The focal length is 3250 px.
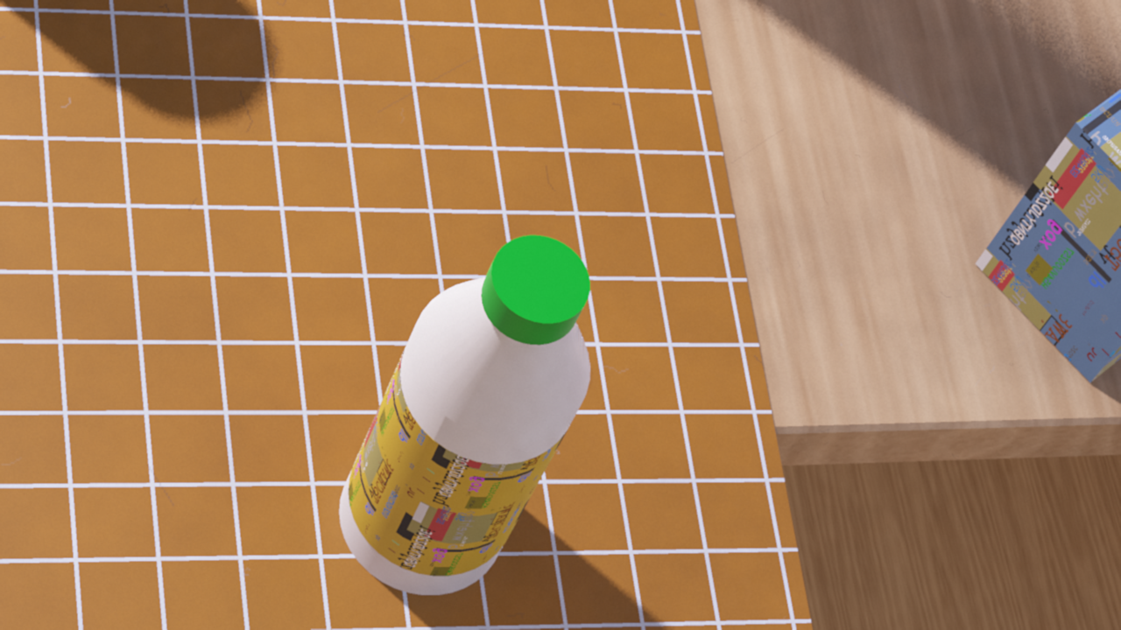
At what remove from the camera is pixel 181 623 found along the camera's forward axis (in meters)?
1.043

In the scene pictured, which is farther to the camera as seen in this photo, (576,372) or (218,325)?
(218,325)

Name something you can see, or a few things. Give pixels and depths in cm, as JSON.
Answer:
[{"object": "bottle", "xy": [470, 421], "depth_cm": 97.5}]

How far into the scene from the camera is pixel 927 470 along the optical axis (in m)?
1.913

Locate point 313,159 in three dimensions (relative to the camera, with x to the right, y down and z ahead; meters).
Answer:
(-0.087, -0.055, 1.145)

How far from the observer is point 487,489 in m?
1.006

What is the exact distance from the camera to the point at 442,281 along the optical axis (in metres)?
1.133

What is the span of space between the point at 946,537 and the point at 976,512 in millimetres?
28

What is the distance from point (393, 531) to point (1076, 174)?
0.276m

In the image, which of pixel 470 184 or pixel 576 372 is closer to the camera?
pixel 576 372

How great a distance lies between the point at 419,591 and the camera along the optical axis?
1068 mm

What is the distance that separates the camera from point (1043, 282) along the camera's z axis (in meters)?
1.173

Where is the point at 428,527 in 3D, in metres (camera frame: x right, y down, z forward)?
(-0.042, 0.067, 1.030)

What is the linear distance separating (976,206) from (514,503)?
10.65 inches

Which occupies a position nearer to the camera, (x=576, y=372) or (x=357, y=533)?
(x=576, y=372)

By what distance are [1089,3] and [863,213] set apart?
15.1 centimetres

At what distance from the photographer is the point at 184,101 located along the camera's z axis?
1.143 m

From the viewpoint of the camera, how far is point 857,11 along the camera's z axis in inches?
48.95
